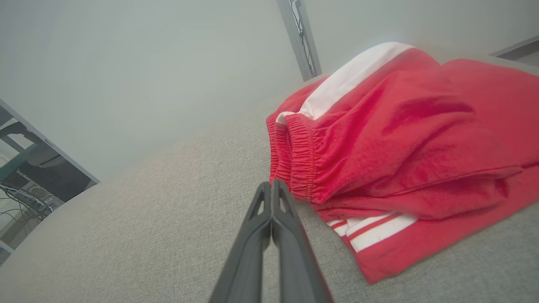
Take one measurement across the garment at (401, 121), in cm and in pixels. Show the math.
True size ≈ 17.5 cm
Endpoints: (365, 51), (461, 238)
Apparent size = √((461 − 365)² + (238 − 51)²) = 210 px
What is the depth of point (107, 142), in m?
0.727
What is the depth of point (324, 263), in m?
0.148
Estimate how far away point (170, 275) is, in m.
0.193
